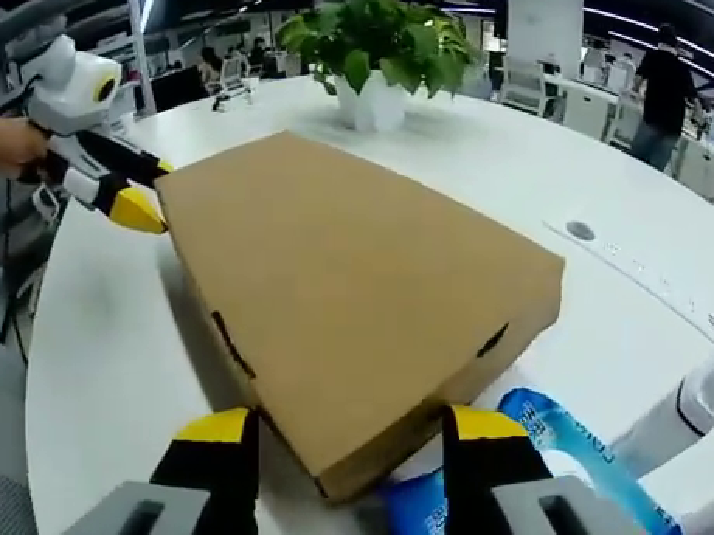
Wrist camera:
[request] Which one is more distant from the lens: point (148, 113) or point (104, 152)?
[a] point (148, 113)
[b] point (104, 152)
[reply] a
[request] Please determine whether point (218, 196) is closer to the camera than point (533, 191).
[a] Yes
[b] No
[reply] a
[request] Which one is closer up, point (531, 109) or point (422, 193)?
[a] point (531, 109)
[b] point (422, 193)
[reply] b
[request] How far would I have to move to get from point (104, 152) to point (218, 196) in a straight line?
[a] 4.1 cm
[b] 8.0 cm
[c] 15.7 cm
[reply] c
[request] Please verify whether the lens is less than 20 cm from point (509, 200).
[a] No
[b] Yes
[reply] a
